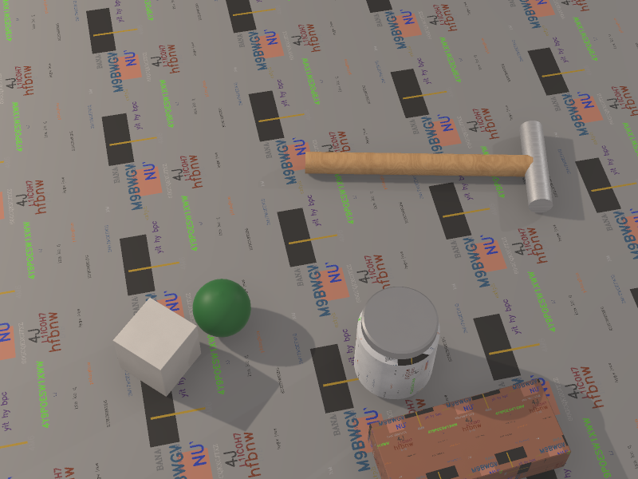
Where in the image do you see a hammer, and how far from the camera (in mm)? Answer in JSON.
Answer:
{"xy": [451, 164], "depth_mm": 1266}

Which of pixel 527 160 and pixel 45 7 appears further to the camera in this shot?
pixel 45 7

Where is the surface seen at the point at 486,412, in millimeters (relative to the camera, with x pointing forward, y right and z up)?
(1085, 160, -165)

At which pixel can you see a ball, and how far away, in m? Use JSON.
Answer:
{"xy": [222, 307], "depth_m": 1.122}

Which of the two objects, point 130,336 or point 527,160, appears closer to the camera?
point 130,336

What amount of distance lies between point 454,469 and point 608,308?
268 millimetres

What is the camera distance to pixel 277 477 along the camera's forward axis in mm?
1085

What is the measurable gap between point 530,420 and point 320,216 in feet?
1.080

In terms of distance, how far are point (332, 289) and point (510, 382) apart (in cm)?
20.9

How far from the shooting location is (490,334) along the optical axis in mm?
1174

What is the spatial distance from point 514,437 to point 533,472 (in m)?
0.041

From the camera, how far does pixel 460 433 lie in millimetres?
1073

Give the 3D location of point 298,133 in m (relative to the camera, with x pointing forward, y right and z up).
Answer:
(1.316, -0.024, 0.123)

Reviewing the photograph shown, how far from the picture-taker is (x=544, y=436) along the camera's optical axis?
1.073m

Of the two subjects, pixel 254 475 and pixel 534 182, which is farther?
pixel 534 182

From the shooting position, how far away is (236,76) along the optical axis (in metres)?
1.363

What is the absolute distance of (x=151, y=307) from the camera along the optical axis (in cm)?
111.8

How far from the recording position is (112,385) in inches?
44.68

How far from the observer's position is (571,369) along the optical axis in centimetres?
115.4
